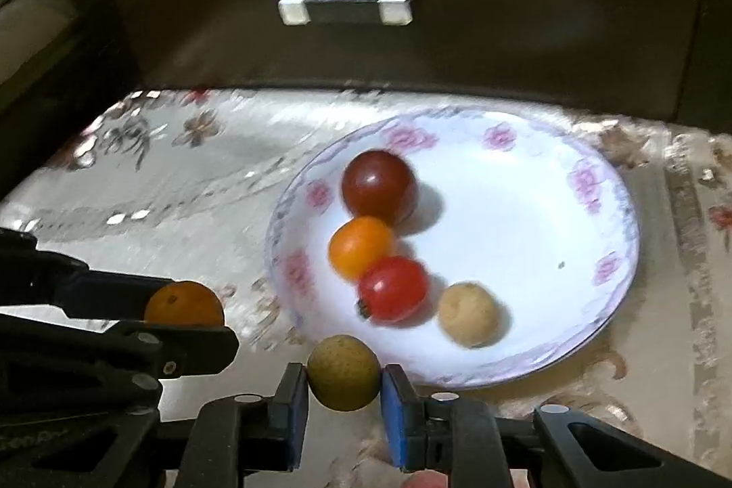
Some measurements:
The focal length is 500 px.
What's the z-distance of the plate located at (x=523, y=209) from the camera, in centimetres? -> 25.2 cm.
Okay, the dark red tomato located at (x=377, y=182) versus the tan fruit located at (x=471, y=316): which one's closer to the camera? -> The tan fruit.
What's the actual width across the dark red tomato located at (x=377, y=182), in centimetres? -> 3.9 cm.
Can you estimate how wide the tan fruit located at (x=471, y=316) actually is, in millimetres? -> 29 mm.
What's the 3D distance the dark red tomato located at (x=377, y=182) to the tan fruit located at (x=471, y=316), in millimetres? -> 83 mm.
